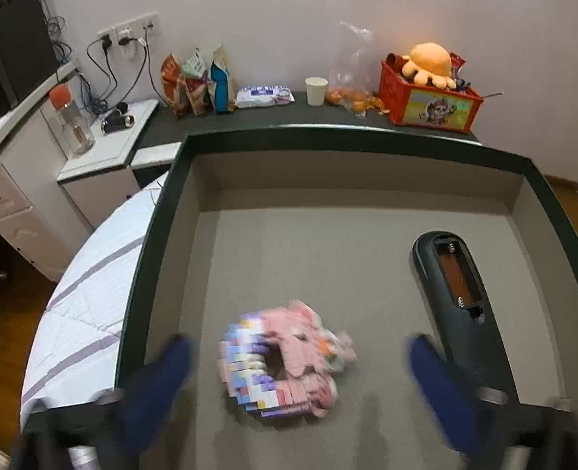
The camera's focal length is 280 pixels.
Compared with the point at (524,218), is the point at (266,100) closer to the camera?
A) No B) Yes
A)
Depth estimate for the point at (276,162), please.
A) 125 cm B) 36 cm C) 19 cm D) 67 cm
C)
What's the length of the vector from the point at (410,387) to the point at (350,241)?
A) 1 cm B) 10 cm C) 3 cm D) 5 cm
B)
Depth to the point at (443,222), please.
A) 20 cm B) 30 cm
A)
